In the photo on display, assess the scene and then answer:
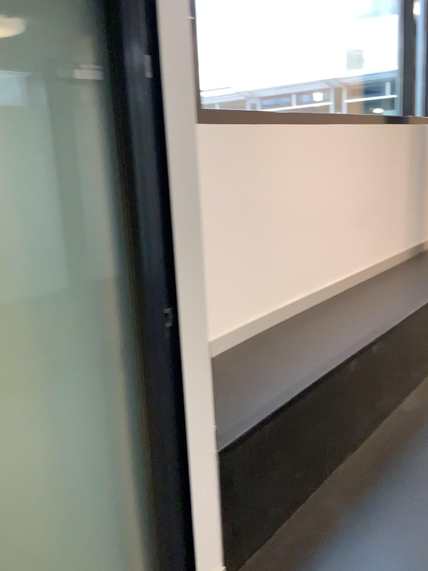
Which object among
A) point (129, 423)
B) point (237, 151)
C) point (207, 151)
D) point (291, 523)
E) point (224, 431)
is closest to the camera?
point (129, 423)

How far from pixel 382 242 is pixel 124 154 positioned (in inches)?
135

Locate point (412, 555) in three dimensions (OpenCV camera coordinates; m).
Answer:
(0.69, 0.94, 2.01)

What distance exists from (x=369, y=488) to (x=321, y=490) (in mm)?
203

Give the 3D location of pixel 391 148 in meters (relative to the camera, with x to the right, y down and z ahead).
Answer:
(1.33, -1.03, 4.27)

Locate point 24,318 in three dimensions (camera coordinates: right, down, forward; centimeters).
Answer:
(-41, 7, 124)

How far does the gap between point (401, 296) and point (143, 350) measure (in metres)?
2.51

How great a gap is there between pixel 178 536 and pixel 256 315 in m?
1.60

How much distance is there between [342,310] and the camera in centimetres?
332

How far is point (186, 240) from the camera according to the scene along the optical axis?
5.60 ft

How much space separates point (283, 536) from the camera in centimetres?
214

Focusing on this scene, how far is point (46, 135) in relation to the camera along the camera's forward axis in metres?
1.23

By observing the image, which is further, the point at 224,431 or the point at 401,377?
the point at 401,377

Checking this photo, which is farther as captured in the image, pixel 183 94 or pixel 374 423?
pixel 374 423

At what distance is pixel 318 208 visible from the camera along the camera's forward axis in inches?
136

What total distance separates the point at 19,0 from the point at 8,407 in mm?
843

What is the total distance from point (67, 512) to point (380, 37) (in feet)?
14.0

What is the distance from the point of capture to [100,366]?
1.41 meters

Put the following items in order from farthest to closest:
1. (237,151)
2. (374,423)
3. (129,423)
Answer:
(374,423)
(237,151)
(129,423)

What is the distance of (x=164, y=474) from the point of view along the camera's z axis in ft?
4.96

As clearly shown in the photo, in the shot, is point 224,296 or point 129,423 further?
point 224,296

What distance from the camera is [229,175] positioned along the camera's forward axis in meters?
2.69

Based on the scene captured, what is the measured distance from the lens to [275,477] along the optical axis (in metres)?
2.18
